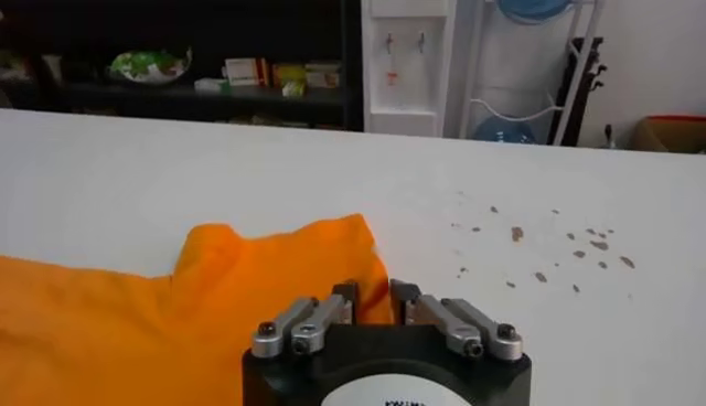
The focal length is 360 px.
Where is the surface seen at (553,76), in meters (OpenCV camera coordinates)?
(0.804, -0.524, 1.472)

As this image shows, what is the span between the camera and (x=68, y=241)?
27.8cm

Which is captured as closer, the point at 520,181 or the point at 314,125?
the point at 520,181

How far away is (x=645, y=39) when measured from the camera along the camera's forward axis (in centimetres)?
135.8

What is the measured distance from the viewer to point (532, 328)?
0.202 meters

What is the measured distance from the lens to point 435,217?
0.934ft

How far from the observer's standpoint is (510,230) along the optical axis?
0.270m

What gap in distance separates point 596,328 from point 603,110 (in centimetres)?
169.2

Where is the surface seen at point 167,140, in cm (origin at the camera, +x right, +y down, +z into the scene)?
(-22.1, -7.4, 41.8)

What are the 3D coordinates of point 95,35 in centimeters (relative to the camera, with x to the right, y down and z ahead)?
(-129.1, -83.1, 176.5)

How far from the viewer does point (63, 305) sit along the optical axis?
224 millimetres

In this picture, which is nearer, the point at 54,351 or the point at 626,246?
the point at 54,351

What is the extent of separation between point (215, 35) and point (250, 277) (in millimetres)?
1728

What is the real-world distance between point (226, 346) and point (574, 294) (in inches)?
8.19

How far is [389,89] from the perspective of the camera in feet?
4.296

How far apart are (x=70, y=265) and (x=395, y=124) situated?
1.206m

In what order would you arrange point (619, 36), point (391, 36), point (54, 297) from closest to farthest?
1. point (54, 297)
2. point (391, 36)
3. point (619, 36)

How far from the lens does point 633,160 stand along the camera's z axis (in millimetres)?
344

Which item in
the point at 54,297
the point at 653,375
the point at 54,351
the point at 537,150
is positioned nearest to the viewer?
the point at 653,375

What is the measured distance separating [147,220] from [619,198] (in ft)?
1.282

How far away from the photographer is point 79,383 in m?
0.186

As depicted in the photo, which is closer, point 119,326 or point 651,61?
point 119,326

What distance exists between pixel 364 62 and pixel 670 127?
1.298m
